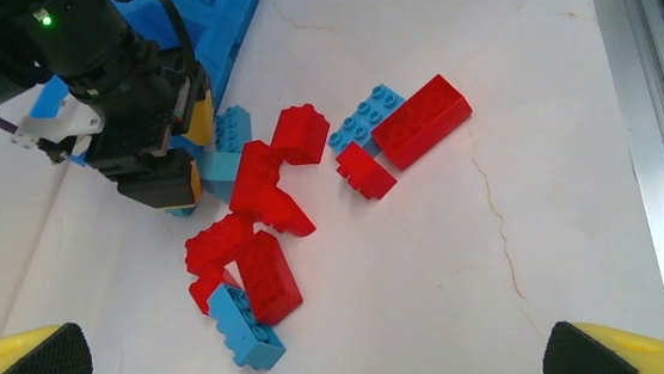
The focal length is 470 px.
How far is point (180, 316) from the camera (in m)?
0.41
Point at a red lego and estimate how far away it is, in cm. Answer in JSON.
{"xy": [422, 121], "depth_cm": 32.2}
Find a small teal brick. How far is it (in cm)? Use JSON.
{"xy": [254, 344], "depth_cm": 30.9}
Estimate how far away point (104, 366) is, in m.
0.45
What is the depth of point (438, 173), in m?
0.32
